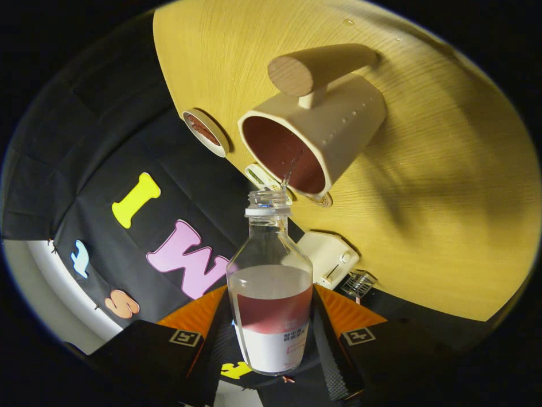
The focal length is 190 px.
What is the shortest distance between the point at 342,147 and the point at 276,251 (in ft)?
0.284

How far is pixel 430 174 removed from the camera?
14.8 centimetres

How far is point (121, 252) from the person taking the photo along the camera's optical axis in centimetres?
68.7

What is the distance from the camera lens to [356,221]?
35.5 cm

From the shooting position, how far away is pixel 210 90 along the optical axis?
30.0 cm

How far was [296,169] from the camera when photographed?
166 mm

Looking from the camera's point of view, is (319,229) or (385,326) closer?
(385,326)

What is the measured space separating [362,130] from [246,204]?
0.685 m

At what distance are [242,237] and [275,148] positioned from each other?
64.3 cm

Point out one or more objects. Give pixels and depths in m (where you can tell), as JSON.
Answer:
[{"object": "round white-rimmed coaster", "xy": [205, 130]}, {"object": "bottle", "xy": [272, 285], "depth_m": 0.100}, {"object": "cup", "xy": [312, 135], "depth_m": 0.097}, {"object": "wooden table", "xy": [447, 198]}, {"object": "small patterned disc", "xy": [323, 199]}]

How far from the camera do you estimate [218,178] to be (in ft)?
2.558

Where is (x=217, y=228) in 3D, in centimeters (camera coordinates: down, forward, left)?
(11.9, 75.3, 22.2)

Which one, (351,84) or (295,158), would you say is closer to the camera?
(351,84)

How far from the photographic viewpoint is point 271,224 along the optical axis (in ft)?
0.386

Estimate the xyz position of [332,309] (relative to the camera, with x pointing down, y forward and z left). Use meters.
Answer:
(0.074, 0.093, -0.038)

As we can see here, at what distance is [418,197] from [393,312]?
41.09 inches

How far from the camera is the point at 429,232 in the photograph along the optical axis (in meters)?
0.208

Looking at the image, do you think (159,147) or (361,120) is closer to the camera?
(361,120)
